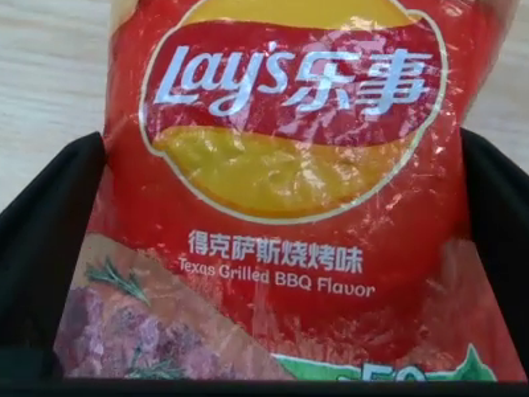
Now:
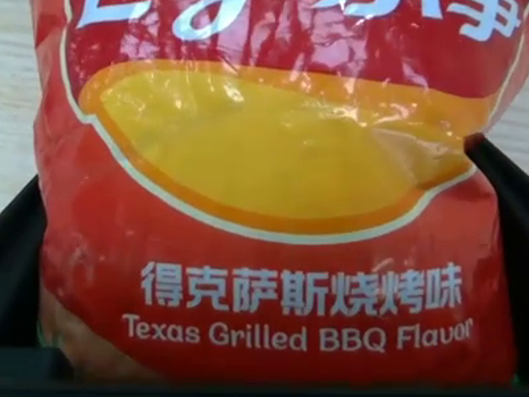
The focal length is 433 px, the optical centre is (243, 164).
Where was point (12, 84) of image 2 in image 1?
[35, 132]
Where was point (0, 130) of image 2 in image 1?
[25, 169]
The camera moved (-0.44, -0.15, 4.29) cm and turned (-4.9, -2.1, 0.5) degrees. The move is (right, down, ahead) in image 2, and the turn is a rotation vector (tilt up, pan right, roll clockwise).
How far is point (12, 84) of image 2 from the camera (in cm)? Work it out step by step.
Match in image 1: (35, 132)
Lens distortion: small
With the camera's turn undone = (35, 132) rotated by (4.9, 2.1, -0.5) degrees = (52, 97)
Disparity in x = 52 - 12 = 40 px
Pixels from centre = 52 - 243 = -191 px
Depth = (focal length × move right - pixels from centre × move ahead) / disparity = (433 × (-0.44) - (-191) × 4.29) / 40 = (-190.52 - (-819.39)) / 40 = 628.87 / 40 = 15.7 cm
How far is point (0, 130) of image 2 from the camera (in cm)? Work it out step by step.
Match in image 1: (25, 169)
Lens distortion: small
With the camera's turn undone = (25, 169) rotated by (4.9, 2.1, -0.5) degrees = (44, 134)
Disparity in x = 44 - 0 = 44 px
Pixels from centre = 44 - 243 = -199 px
Depth = (focal length × move right - pixels from centre × move ahead) / disparity = (433 × (-0.44) - (-199) × 4.29) / 44 = (-190.52 - (-853.71)) / 44 = 663.19 / 44 = 15.1 cm
